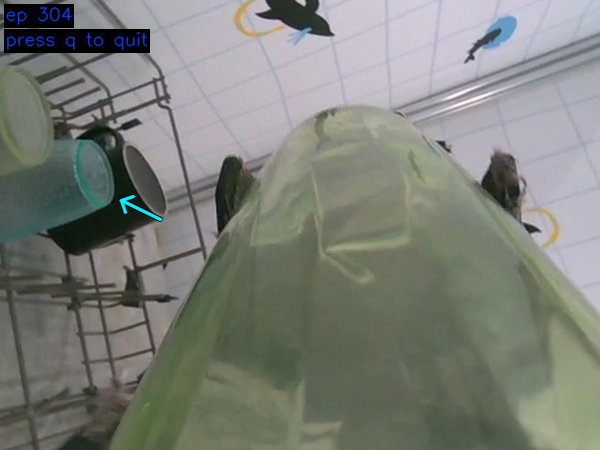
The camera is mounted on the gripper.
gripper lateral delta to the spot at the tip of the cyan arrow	Left 145 mm
